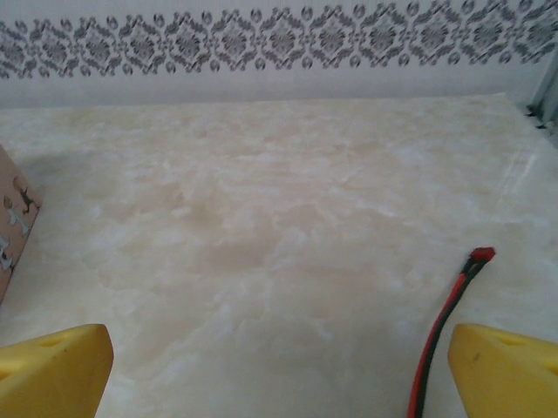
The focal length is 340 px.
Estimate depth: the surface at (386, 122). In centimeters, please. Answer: 39.6 cm.
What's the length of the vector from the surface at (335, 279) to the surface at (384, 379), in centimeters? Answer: 7.1 cm.
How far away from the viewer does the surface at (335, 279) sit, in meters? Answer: 0.241 m.
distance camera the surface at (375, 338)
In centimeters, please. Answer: 20.8 cm.
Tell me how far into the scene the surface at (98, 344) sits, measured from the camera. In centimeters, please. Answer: 8.8 cm.
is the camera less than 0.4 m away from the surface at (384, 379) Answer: Yes.
